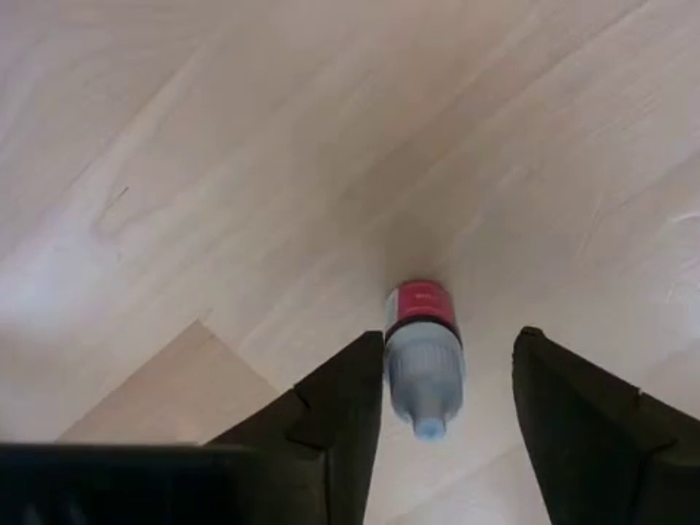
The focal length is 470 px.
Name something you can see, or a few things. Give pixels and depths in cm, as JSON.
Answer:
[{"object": "greyish cap", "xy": [422, 350], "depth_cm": 9.8}]

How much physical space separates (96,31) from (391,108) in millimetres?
71

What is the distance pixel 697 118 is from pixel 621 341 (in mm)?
62

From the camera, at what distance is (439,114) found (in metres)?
0.113

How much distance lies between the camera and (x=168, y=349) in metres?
0.145

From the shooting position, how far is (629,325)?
127mm

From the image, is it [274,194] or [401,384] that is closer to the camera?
[401,384]

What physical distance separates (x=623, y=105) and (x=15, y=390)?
19.4 cm

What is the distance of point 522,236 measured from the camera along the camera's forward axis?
0.121 metres

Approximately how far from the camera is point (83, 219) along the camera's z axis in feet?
0.436

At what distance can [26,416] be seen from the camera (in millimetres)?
160

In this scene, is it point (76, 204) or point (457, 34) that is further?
point (76, 204)

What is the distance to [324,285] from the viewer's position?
5.21 inches

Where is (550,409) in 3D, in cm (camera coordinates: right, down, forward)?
(3.5, 2.6, 7.9)

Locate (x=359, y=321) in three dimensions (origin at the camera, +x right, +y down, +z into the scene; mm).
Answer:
(3, 17, 135)

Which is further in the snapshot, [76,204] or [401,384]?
[76,204]

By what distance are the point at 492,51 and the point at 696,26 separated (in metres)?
0.046

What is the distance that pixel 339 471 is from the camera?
0.244 ft
